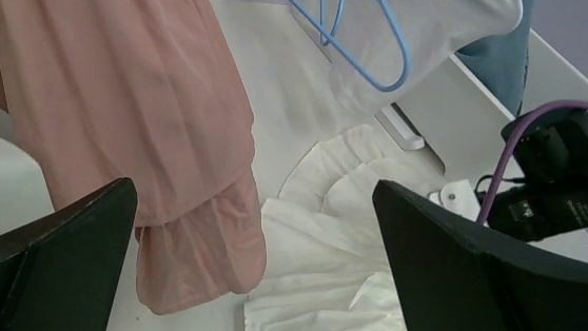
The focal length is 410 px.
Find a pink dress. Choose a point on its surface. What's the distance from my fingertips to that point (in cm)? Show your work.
Where the fingertips would meet: pixel (257, 190), depth ≈ 14.9 cm
Pink dress: pixel (124, 85), depth ≈ 18.8 cm
Forward = object depth − fingertip depth = 18.8 − 14.9 = 3.9 cm
Right of the fingertips ≈ -6.1 cm
Down from the fingertips ≈ -4.3 cm
Total distance = √(forward² + right² + down²) = √(3.9² + (-6.1)² + (-4.3)²) = 8.4 cm
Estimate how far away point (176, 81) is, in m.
0.20
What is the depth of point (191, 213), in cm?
23.9
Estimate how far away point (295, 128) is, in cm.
64.6
